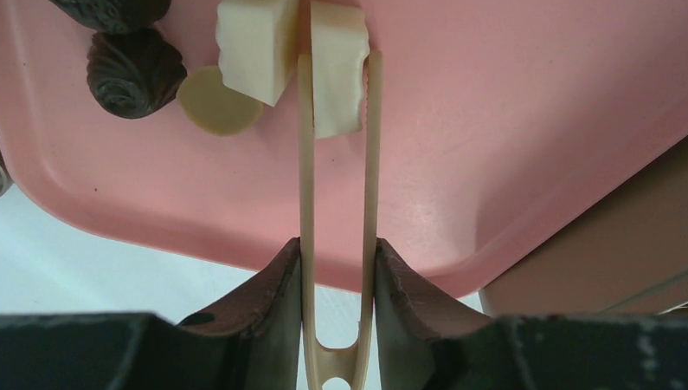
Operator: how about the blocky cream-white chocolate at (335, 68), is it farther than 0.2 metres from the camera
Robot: Nope.
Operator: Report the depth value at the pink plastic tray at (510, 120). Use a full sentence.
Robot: From the lens, the pink plastic tray at (510, 120) is about 0.138 metres away.
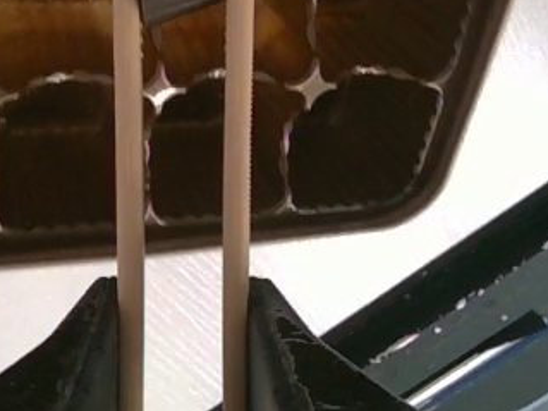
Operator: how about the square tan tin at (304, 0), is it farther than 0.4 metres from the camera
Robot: Nope.
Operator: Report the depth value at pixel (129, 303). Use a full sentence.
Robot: From the lens, pixel (129, 303) is about 0.125 metres away.
